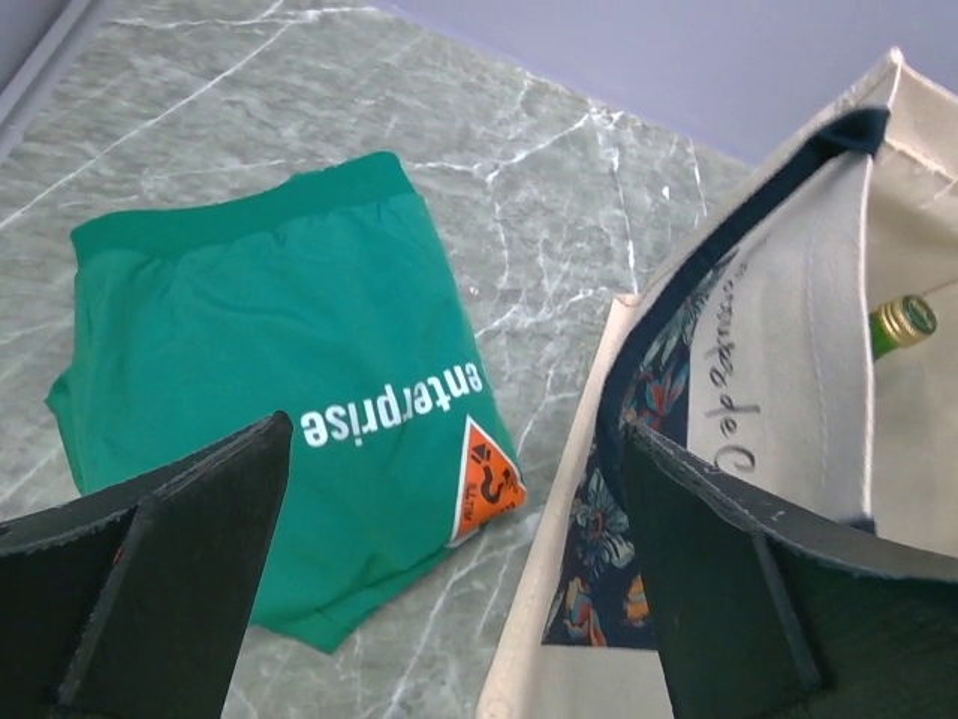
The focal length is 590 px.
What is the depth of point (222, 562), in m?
0.110
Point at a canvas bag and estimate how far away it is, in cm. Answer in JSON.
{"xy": [856, 238], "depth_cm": 21.1}
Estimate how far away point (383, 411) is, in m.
0.344
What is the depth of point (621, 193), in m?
0.559
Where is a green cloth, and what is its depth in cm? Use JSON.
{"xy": [301, 298], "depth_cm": 34.9}
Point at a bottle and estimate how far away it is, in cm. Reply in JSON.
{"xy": [906, 321], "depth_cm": 32.4}
